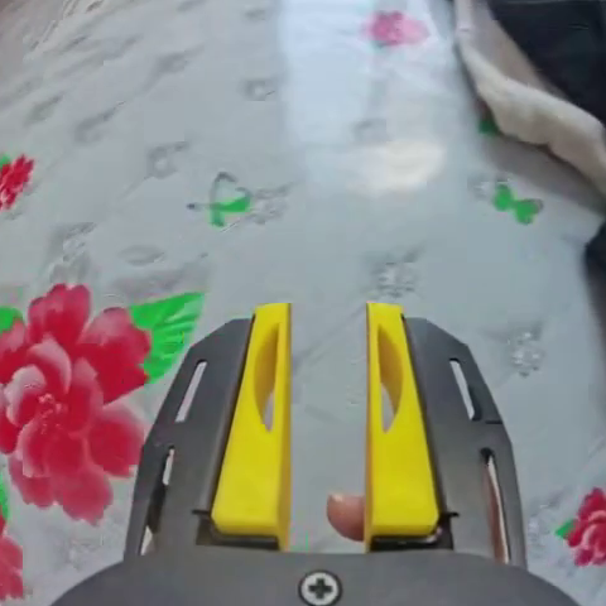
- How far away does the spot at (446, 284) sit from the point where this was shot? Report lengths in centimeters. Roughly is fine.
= 27
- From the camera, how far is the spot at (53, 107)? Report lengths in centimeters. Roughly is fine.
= 37
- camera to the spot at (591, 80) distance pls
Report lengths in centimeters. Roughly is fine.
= 24
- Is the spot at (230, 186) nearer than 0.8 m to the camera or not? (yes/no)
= yes
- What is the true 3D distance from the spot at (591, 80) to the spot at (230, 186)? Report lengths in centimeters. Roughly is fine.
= 37
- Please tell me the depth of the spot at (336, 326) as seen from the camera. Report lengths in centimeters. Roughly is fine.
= 27
